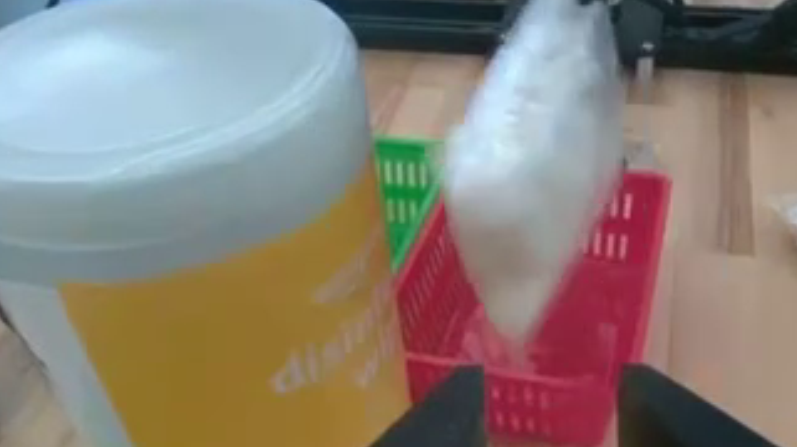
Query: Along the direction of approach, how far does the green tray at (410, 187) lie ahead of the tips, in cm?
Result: about 35 centimeters
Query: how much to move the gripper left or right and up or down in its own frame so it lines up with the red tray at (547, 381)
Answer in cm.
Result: right 1 centimeter, down 10 centimeters
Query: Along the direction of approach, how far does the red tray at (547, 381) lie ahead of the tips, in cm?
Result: about 19 centimeters
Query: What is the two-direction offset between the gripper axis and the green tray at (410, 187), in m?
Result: left 0.06 meters, down 0.06 meters
